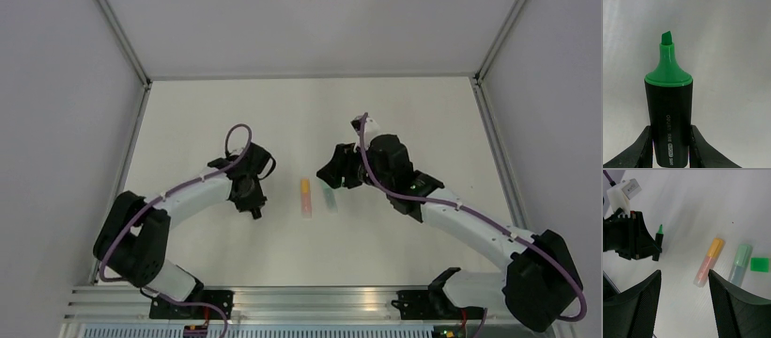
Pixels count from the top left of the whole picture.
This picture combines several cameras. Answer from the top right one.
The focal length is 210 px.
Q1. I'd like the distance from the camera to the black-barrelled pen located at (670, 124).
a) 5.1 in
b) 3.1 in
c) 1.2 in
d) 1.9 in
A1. a

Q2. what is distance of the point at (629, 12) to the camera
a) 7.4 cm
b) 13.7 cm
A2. b

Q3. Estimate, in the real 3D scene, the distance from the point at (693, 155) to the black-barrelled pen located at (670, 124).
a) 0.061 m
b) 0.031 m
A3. b

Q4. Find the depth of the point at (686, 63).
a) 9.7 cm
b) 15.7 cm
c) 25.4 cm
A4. b

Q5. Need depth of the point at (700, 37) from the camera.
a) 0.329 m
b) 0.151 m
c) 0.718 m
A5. b

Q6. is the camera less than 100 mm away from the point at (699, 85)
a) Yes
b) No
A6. b

